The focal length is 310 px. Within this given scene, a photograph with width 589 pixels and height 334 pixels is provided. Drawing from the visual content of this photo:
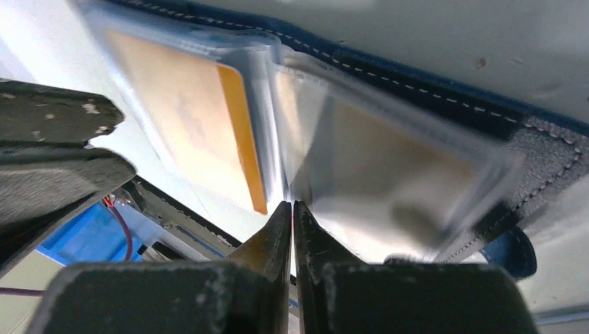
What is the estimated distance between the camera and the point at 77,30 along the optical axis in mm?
143

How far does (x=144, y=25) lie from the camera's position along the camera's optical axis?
9.3cm

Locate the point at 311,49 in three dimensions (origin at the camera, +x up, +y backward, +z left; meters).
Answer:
(0.031, -0.082, -0.004)

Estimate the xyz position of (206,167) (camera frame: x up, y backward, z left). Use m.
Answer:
(0.000, -0.141, 0.040)

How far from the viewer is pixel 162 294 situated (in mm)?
32

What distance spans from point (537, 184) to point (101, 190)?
0.406ft

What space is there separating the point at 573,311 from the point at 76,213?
0.171m

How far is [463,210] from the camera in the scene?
0.086m

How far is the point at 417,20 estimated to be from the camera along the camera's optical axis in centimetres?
6.5

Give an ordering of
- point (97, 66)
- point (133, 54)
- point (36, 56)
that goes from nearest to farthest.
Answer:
point (133, 54) → point (97, 66) → point (36, 56)

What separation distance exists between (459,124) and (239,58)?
0.190 ft

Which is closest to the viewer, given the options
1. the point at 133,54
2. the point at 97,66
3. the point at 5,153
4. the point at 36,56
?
the point at 5,153

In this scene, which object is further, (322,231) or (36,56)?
(36,56)

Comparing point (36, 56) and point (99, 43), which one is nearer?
point (99, 43)

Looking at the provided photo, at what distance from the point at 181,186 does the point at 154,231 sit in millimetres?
254

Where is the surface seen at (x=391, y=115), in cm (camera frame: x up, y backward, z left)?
(1.3, -7.7, -2.4)

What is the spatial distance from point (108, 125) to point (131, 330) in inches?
4.16

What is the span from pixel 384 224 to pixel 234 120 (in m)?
0.062

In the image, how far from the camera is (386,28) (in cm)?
7.0

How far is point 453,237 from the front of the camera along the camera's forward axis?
97mm

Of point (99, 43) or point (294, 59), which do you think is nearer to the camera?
point (294, 59)

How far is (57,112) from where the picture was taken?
0.102 meters

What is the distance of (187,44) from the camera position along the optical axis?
8.8 centimetres
